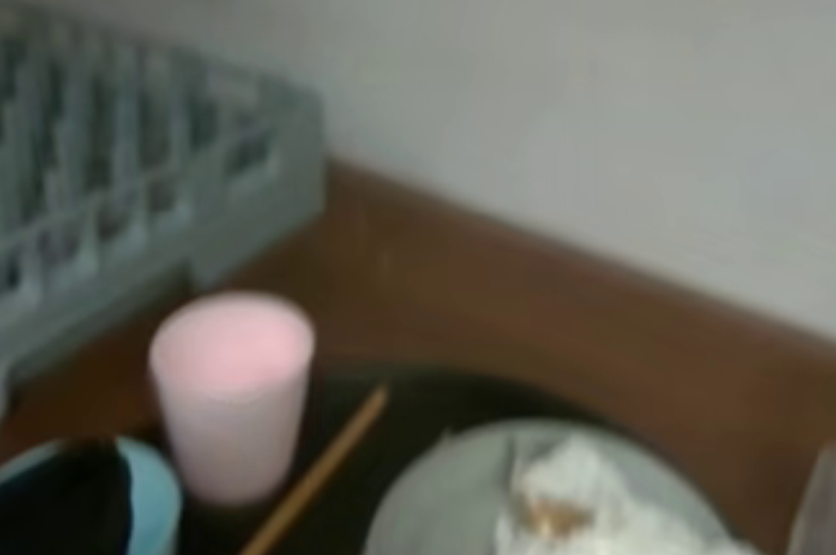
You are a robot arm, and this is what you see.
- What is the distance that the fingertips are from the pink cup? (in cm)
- 37.8 centimetres
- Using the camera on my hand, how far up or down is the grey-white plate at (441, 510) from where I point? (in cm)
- Down 27.5 centimetres
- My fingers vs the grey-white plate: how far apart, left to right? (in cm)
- Left 4.5 centimetres
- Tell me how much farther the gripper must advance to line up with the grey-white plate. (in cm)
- 25.9 centimetres
